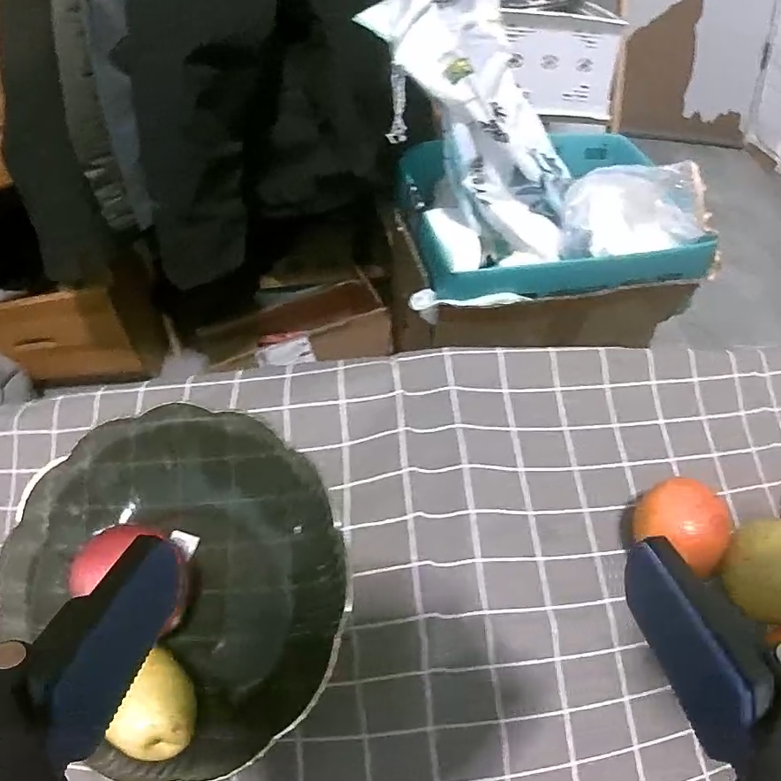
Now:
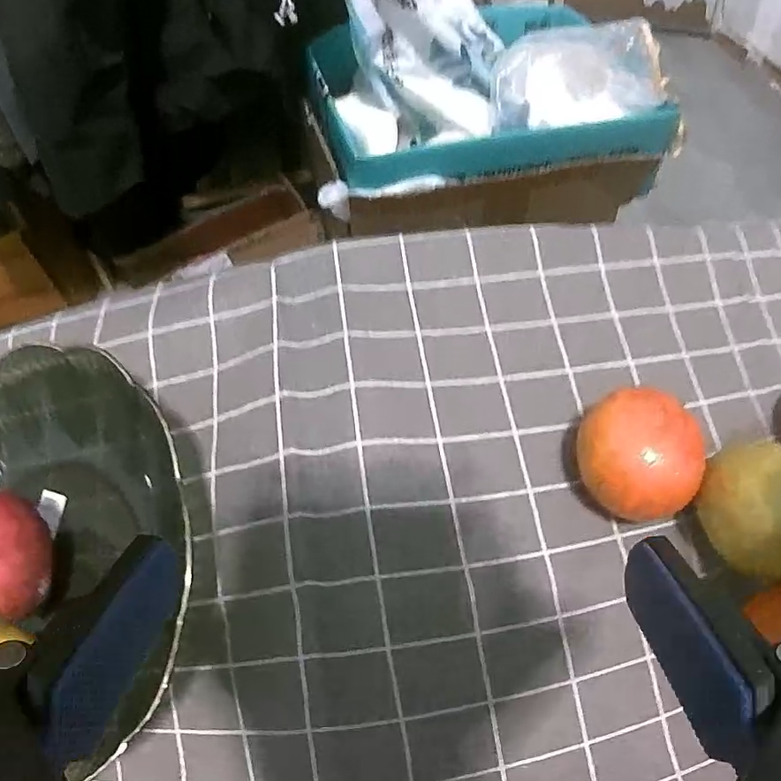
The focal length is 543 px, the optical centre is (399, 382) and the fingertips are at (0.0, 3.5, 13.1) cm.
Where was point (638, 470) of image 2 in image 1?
[680, 538]
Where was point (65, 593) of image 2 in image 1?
[190, 621]
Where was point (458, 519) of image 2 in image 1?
[544, 572]
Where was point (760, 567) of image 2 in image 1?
[768, 613]
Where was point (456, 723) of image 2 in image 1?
[539, 728]
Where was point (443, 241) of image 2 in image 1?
[532, 355]
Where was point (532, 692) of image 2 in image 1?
[596, 705]
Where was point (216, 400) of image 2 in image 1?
[348, 469]
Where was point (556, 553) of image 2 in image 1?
[615, 601]
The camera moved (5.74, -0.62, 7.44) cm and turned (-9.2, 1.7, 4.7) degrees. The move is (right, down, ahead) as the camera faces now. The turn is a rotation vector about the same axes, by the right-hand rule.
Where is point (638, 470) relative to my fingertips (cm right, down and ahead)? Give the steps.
In image 1: (680, 538)
Lens distortion: too large to triangulate
Estimated depth ≈ 21.7 cm
Right of the camera ≈ 10.4 cm
Down from the camera ≈ 3.8 cm
Offset = (right, down, depth) - fingertips = (10.4, 3.8, 21.7) - (0.0, 3.5, 13.1) = (10.4, 0.3, 8.6) cm
Between the fingers? no
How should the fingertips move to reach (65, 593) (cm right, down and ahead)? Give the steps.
In image 1: (190, 621)
Lens distortion: too large to triangulate
Estimated depth ≈ 24.3 cm
Right of the camera ≈ -18.5 cm
Down from the camera ≈ 11.7 cm
Offset = (right, down, depth) - fingertips = (-18.5, 11.7, 24.3) - (0.0, 3.5, 13.1) = (-18.5, 8.2, 11.2) cm
Between the fingers? no
